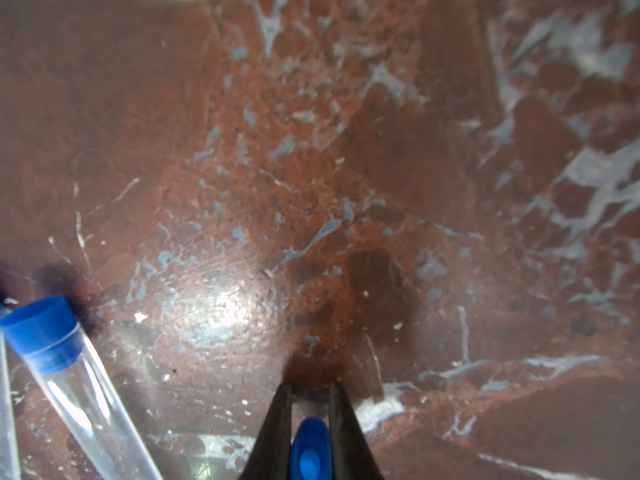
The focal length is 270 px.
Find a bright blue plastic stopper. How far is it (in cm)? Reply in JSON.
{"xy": [43, 335], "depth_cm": 8.1}
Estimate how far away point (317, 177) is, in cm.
6.9
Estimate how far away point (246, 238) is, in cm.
7.7
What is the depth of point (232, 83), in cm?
6.3
